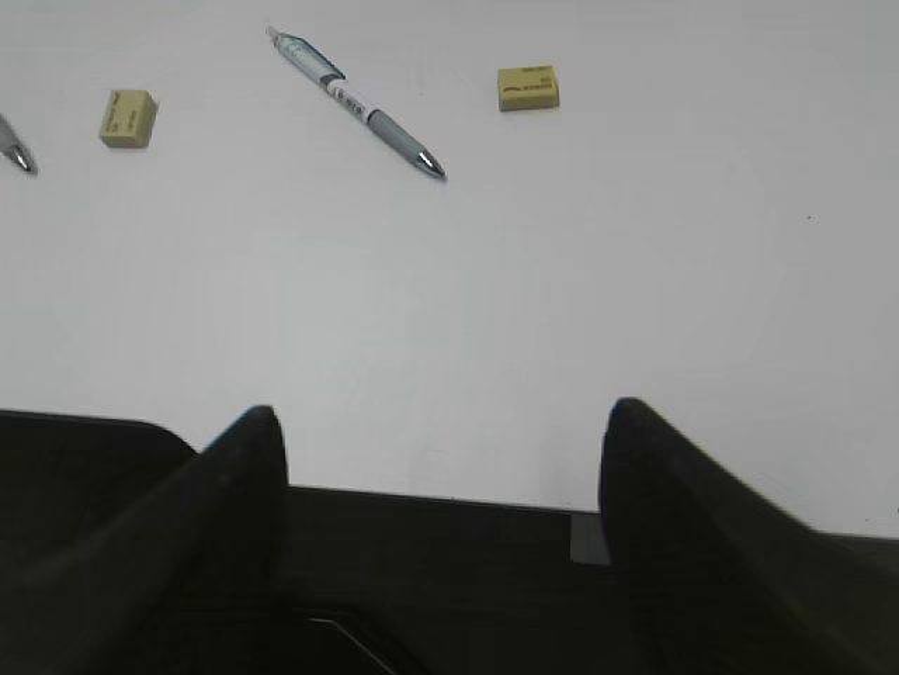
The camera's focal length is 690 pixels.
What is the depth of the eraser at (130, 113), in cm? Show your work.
Physical span ~ 3.3 cm
Endpoints: (122, 147), (136, 91)
Span in the image = sqrt((136 - 122)**2 + (147 - 91)**2) = 58 px
Distance from the camera = focal length * physical span / span in the image = 690 * 3.3 / 58 = 39.3 cm
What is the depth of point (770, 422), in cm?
32.0
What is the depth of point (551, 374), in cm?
33.2
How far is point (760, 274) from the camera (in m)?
0.35
